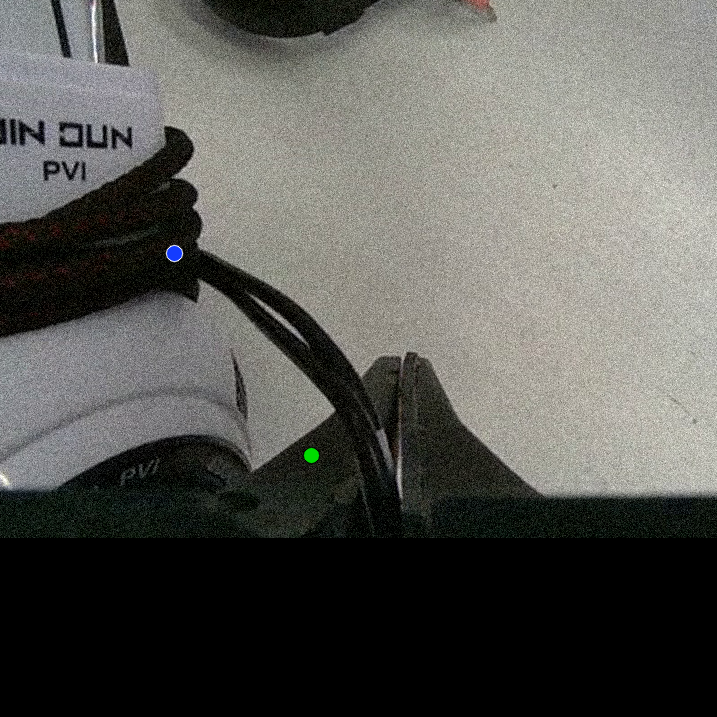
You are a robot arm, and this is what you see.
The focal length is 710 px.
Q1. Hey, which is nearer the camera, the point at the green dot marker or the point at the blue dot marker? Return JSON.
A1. {"result": "point at the green dot marker"}

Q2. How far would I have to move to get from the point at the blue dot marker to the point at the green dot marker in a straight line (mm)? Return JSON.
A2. {"result_mm": 47}

